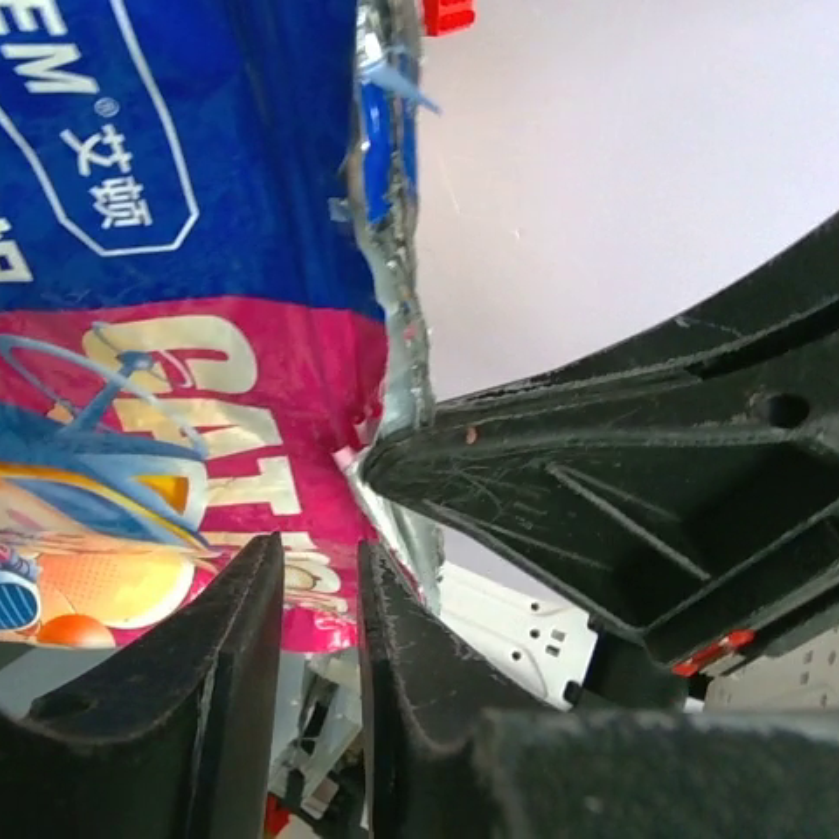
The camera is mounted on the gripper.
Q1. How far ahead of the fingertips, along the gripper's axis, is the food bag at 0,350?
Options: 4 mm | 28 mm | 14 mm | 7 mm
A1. 28 mm

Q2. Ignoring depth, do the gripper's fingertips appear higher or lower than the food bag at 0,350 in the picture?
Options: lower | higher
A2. lower

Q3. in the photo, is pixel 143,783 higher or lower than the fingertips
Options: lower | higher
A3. lower

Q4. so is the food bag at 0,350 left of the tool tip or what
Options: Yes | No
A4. Yes

